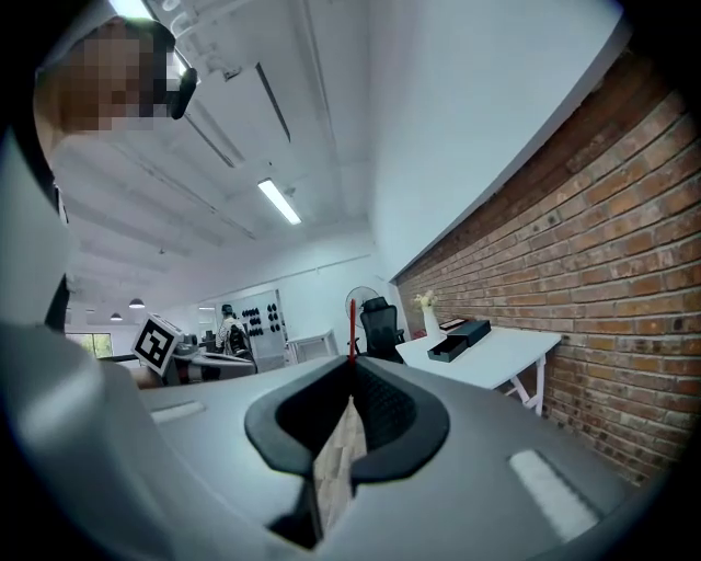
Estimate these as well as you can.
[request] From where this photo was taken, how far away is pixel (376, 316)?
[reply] 2216 millimetres
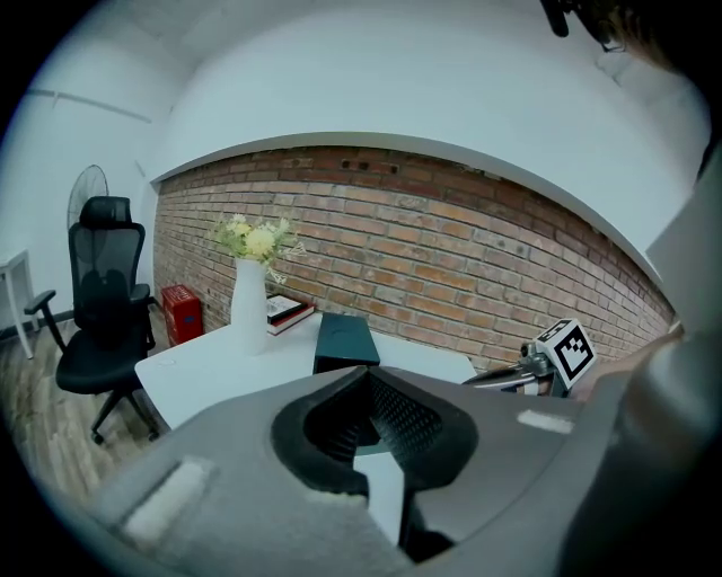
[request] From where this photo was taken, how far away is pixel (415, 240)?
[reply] 588 millimetres
